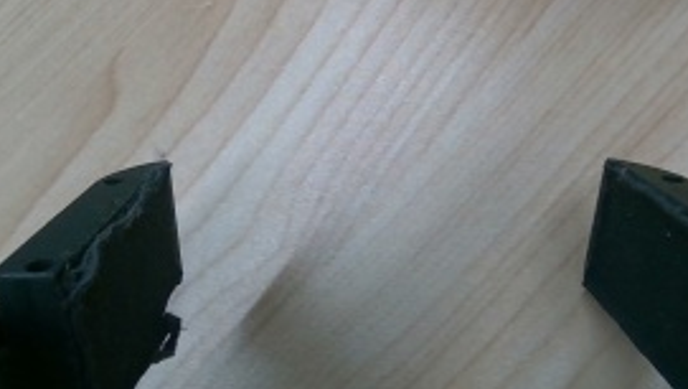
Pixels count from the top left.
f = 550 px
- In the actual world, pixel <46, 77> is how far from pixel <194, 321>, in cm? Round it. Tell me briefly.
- The distance of pixel <46, 77> from pixel <194, 321> is about 9 cm.
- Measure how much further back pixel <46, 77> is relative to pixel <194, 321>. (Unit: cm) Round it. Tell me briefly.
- In this image, pixel <46, 77> is behind pixel <194, 321> by roughly 4 cm.
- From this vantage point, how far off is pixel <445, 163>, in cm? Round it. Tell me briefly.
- The depth of pixel <445, 163> is 12 cm.
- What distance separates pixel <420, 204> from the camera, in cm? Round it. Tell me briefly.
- The range from the camera to pixel <420, 204> is 11 cm.
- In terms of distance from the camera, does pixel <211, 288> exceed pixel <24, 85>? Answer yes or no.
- no
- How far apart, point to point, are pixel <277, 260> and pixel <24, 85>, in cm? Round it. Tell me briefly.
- A string stretched from pixel <277, 260> to pixel <24, 85> would measure 9 cm.
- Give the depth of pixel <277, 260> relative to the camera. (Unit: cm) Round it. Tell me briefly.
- Along the camera's viewing axis, pixel <277, 260> is 12 cm out.
